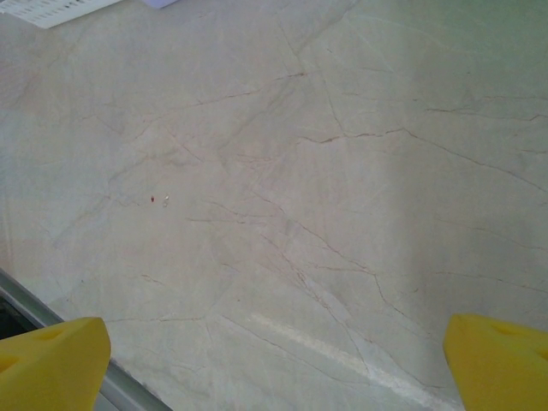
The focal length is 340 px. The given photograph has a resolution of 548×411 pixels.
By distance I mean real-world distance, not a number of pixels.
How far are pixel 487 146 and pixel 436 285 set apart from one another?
7.7 cm

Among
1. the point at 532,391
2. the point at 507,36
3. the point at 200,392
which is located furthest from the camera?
the point at 200,392

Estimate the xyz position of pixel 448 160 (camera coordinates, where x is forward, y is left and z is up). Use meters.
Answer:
(0.180, -0.096, 0.025)

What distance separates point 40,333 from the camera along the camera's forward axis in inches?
3.21

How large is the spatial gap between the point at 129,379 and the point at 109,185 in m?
0.190

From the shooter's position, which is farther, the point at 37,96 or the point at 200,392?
the point at 37,96

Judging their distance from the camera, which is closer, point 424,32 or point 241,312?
point 424,32

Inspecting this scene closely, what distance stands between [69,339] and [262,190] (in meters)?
0.176

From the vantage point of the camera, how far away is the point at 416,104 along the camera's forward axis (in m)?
0.191

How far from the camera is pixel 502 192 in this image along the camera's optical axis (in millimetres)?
166

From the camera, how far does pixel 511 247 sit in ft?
0.532

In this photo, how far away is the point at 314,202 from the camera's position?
8.70 inches

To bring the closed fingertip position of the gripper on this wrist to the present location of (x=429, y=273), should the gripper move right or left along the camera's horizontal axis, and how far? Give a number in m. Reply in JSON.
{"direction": "right", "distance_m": 0.085}

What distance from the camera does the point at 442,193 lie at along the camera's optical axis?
7.11 inches

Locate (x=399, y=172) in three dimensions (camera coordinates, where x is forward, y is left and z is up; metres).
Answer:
(0.193, -0.075, 0.020)

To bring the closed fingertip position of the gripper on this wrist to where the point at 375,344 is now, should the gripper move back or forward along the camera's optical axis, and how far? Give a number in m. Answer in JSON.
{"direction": "forward", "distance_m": 0.100}

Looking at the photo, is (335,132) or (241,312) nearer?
(335,132)

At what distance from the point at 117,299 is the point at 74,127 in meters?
0.216

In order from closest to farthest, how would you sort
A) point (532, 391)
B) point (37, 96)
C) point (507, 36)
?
point (532, 391) < point (507, 36) < point (37, 96)

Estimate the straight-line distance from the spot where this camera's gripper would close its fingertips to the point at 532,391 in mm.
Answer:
57

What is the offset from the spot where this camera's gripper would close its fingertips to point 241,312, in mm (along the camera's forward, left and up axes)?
(153, 23, -42)

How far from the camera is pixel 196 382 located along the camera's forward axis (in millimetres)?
263

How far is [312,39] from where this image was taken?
0.758ft

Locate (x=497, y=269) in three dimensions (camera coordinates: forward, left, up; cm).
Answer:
(16.5, -11.2, -3.1)

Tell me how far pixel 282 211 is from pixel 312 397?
0.120m

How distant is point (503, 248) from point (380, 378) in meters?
0.096

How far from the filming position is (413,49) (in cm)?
19.4
